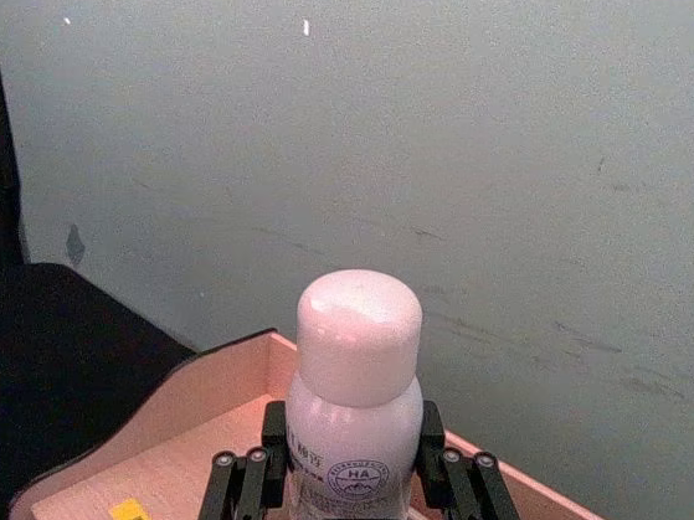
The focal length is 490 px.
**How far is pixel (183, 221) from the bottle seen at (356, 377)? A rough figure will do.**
49 centimeters.

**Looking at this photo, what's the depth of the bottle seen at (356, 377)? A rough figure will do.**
12 centimeters.

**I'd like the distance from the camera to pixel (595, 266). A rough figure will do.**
30 centimeters.

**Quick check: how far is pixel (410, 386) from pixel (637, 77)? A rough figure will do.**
23 centimeters.

